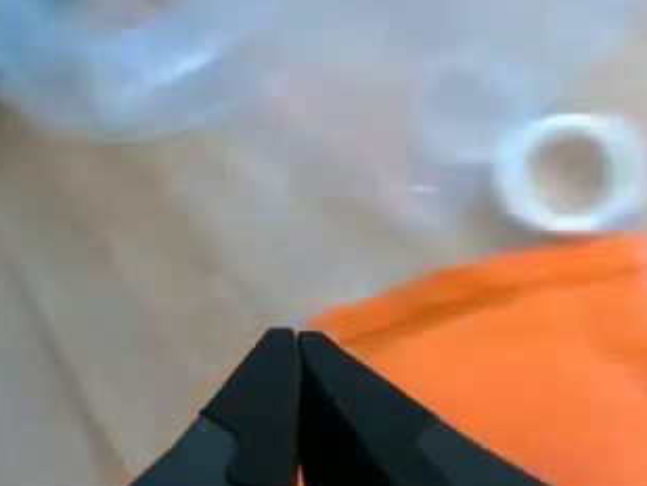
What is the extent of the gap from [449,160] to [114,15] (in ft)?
0.56

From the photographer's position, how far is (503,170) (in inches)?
8.15

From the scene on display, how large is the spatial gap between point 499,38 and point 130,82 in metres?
0.15

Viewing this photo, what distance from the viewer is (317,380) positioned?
8.6 centimetres

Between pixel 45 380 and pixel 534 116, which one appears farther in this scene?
pixel 45 380

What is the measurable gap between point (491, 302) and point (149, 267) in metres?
0.12

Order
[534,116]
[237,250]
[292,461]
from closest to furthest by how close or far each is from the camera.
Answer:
[292,461], [534,116], [237,250]

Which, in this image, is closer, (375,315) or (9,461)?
(375,315)

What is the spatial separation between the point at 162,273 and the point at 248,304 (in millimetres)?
39

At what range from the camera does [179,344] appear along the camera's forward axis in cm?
23.6

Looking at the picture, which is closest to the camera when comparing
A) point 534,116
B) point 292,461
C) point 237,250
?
point 292,461

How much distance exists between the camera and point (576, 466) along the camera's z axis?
18.2 centimetres

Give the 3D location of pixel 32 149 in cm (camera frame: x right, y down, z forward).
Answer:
(-13.2, -4.2, 29.0)

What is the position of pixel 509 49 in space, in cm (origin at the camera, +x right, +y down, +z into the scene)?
(5.6, -5.9, 21.6)

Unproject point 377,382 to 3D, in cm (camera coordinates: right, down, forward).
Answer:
(0.6, 1.7, 8.6)

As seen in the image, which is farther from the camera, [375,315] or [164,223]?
[164,223]

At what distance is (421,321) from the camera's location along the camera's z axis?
0.20m

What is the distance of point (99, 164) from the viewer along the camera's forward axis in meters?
0.27

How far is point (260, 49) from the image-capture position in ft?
0.83

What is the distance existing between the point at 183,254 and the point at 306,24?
0.313ft

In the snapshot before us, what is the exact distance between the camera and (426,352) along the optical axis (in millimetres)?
203

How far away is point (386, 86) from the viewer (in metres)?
0.23
